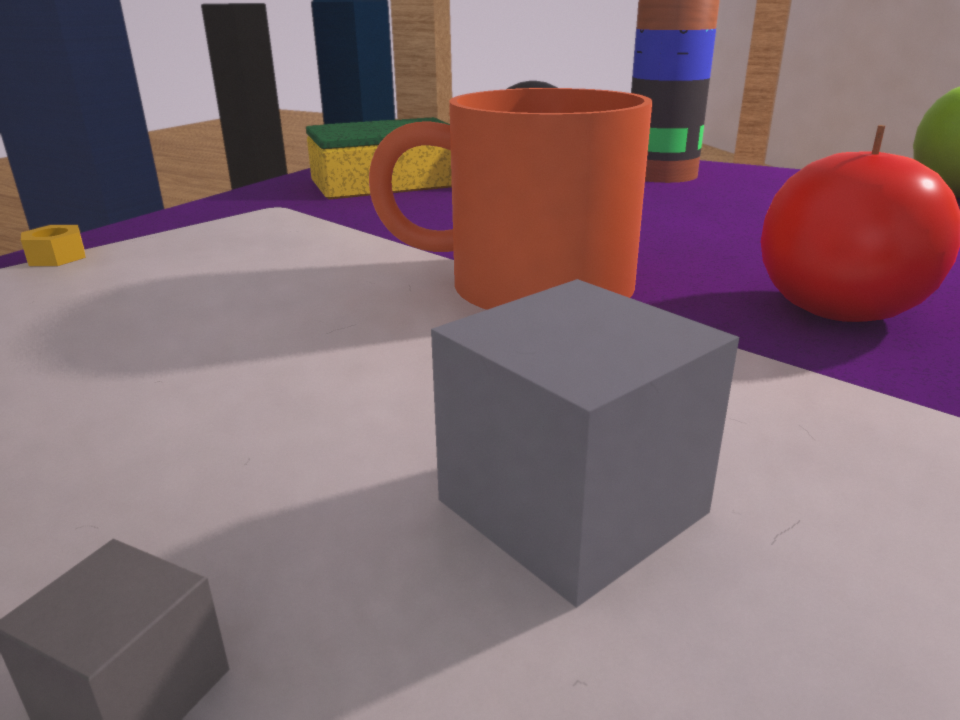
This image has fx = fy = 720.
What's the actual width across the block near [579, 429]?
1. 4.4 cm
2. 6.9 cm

2.

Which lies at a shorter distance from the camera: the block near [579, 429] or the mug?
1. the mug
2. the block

2.

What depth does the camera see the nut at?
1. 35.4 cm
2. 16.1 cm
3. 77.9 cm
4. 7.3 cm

1.

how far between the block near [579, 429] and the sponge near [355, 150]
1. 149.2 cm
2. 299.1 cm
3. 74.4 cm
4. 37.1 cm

4.

